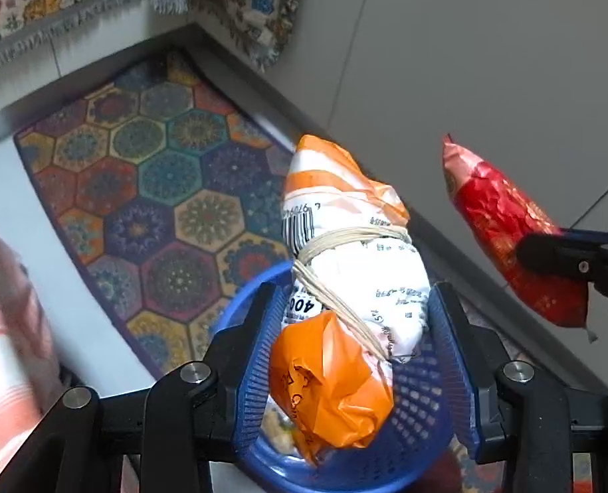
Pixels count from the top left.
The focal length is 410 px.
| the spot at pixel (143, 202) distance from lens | 70.9 cm |
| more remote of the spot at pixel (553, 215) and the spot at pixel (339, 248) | the spot at pixel (553, 215) |
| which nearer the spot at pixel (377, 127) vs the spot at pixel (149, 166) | the spot at pixel (377, 127) |
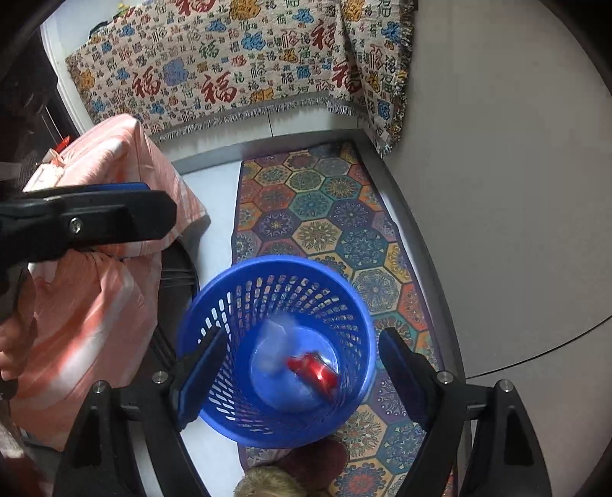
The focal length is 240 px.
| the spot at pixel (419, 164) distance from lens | 44.0 cm |
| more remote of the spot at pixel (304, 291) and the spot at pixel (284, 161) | the spot at pixel (284, 161) |
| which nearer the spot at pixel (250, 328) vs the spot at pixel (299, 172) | the spot at pixel (250, 328) |
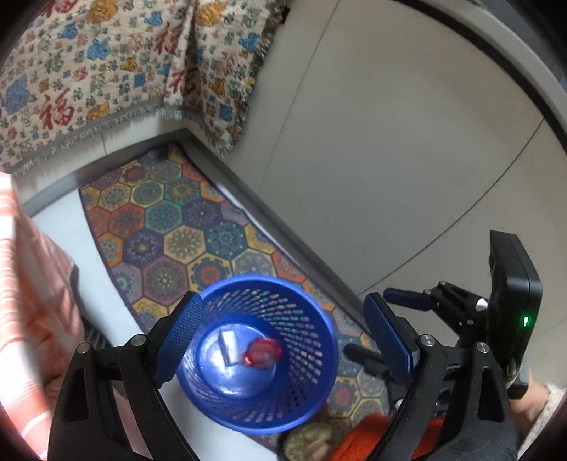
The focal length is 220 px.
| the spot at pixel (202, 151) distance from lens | 75.6 cm |
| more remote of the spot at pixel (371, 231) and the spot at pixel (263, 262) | the spot at pixel (263, 262) |
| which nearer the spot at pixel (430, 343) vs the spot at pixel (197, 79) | the spot at pixel (430, 343) |
